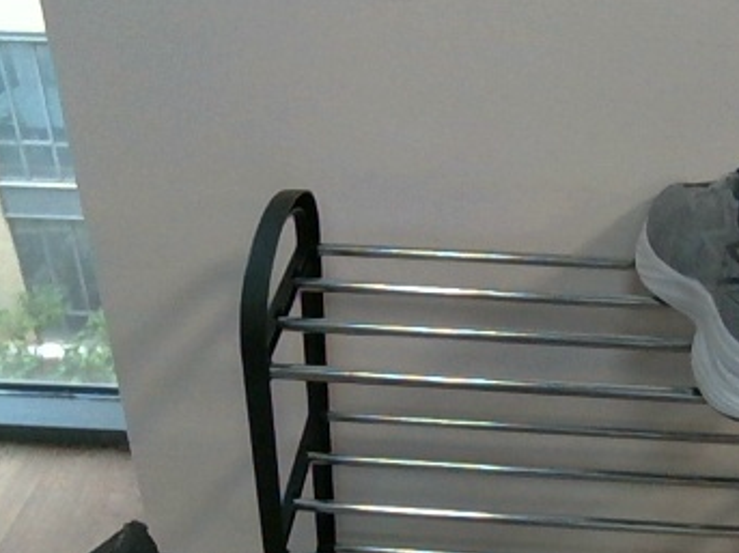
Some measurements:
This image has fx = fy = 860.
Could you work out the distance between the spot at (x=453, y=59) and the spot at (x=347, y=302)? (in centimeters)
19.4
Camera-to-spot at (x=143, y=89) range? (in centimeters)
61.5
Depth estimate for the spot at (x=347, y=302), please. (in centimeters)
65.8
